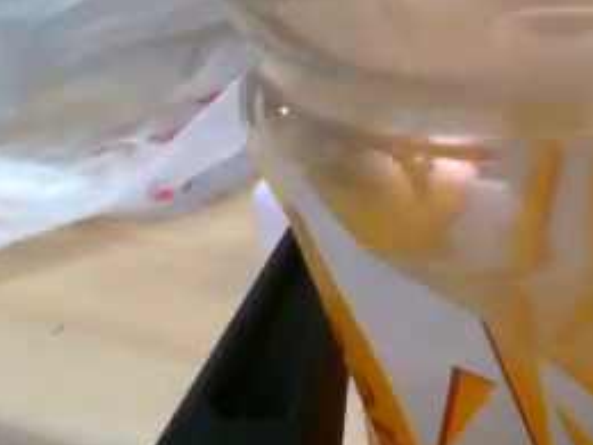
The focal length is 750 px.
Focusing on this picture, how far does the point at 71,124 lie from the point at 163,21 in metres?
0.12

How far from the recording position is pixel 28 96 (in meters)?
0.69

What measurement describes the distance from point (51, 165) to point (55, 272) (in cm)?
14.7

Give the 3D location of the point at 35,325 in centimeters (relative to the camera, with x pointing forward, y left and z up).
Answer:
(43.6, 13.4, -5.5)

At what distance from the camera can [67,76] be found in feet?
2.33

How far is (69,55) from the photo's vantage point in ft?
2.31

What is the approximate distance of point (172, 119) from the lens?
2.054ft

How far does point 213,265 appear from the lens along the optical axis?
1.449ft

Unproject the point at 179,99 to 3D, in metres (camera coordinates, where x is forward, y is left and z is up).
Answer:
(0.679, 0.096, 0.106)

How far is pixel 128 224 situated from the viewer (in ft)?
1.65

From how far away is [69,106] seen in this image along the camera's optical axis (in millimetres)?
696

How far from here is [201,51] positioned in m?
0.72

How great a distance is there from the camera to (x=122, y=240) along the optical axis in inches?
19.29

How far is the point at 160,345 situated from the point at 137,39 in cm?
39.3

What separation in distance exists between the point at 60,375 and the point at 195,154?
0.15 meters

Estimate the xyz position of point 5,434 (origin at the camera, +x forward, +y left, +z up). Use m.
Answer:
(0.372, 0.127, -0.096)
